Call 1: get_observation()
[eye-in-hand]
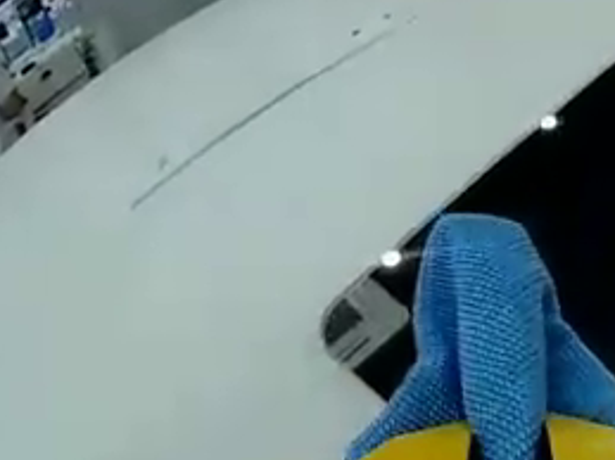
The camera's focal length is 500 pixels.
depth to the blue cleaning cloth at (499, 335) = 4.3 inches
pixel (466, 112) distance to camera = 10.0 inches
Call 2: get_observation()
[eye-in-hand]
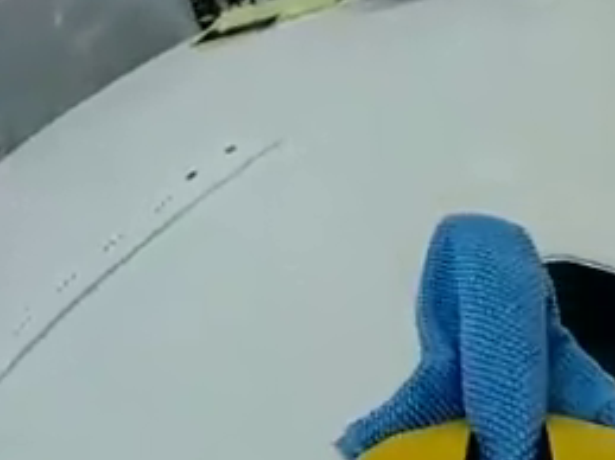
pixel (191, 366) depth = 7.9 inches
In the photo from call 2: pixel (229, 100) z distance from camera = 18.0 inches
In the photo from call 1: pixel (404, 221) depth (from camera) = 8.4 inches
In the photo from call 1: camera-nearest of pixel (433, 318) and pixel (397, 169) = pixel (433, 318)
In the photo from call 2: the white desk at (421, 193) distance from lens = 9.1 inches
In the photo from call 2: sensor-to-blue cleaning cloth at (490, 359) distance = 4.2 inches
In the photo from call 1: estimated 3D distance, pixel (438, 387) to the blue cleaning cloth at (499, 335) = 0.8 inches
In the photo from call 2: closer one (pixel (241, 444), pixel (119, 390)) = pixel (241, 444)
